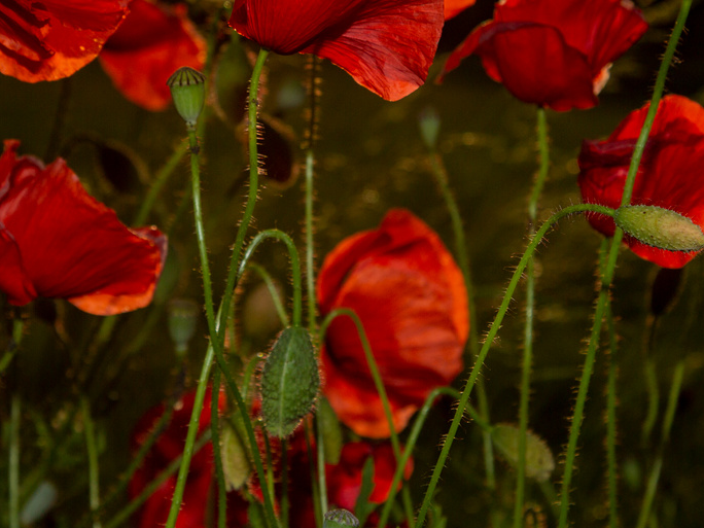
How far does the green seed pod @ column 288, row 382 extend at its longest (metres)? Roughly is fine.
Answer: 0.02 m
